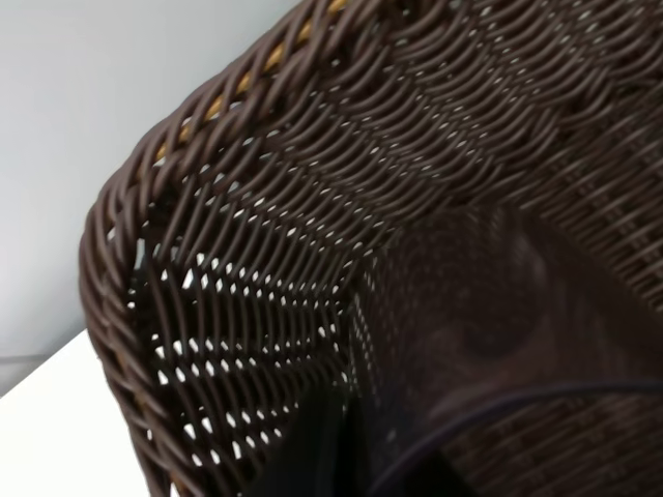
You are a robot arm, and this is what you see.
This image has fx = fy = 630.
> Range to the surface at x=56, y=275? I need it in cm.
I'd estimate 30.5 cm.
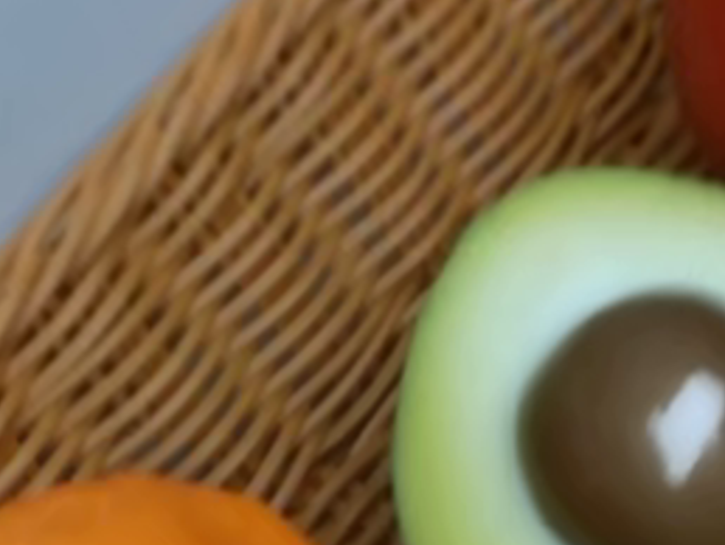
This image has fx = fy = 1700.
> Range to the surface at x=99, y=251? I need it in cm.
I'd estimate 23.5 cm.
